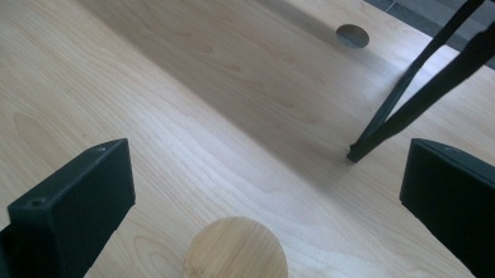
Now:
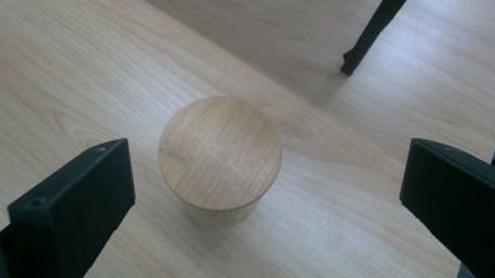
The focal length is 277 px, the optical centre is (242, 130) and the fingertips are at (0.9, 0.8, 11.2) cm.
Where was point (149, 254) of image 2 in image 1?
out of view
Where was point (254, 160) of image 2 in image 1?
out of view
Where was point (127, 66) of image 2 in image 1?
[152, 143]
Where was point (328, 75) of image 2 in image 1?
[334, 161]
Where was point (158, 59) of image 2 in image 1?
[180, 136]
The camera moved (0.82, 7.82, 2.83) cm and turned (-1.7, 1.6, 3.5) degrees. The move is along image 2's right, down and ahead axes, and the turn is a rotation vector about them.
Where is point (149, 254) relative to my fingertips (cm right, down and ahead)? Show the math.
Same point in image 1: out of view, so can't triangulate
Estimated depth: about 22.2 cm
Right of the camera: about -7.6 cm
Down from the camera: about 10.0 cm
Offset = (right, down, depth) - fingertips = (-7.6, 10.0, 22.2) - (0.9, 0.8, 11.2) = (-8.5, 9.2, 11.0) cm
Between the fingers? no
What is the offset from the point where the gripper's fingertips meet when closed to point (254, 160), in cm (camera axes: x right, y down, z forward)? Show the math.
Same point in image 1: out of view, so can't triangulate
Estimated depth: about 15.2 cm
Right of the camera = (x - centre x) * depth / focal length = (254 - 242) * 15.2 / 277 = 0.7 cm
Down from the camera = (y - centre y) * depth / focal length = (160 - 130) * 15.2 / 277 = 1.6 cm
Offset = (right, down, depth) - fingertips = (0.7, 1.6, 15.2) - (0.9, 0.8, 11.2) = (-0.2, 0.8, 4.0) cm
Between the fingers? no
